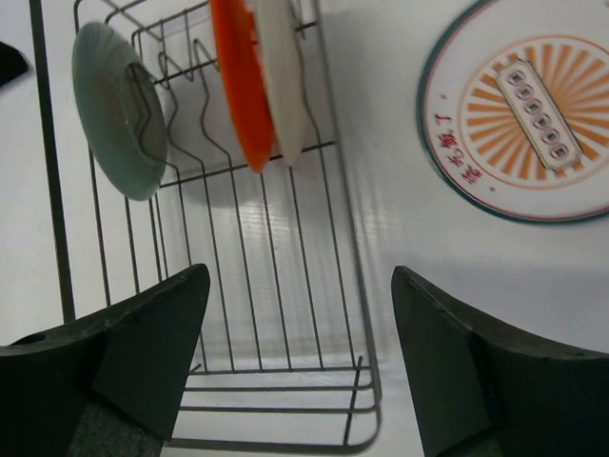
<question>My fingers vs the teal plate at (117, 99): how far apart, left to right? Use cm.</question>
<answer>Approximately 14.6 centimeters left.</answer>
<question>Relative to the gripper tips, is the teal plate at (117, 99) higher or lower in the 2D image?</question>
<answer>In the 2D image, the teal plate at (117, 99) appears higher than the gripper tips.</answer>
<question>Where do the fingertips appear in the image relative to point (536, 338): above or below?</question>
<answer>The fingertips appear above point (536, 338) in the image.</answer>
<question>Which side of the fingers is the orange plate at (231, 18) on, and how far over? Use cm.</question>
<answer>Something like 4.7 centimeters left.</answer>
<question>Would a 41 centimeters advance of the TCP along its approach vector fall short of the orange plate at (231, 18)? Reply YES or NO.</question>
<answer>NO</answer>
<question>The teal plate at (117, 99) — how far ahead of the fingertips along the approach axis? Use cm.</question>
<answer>17.6 centimeters.</answer>
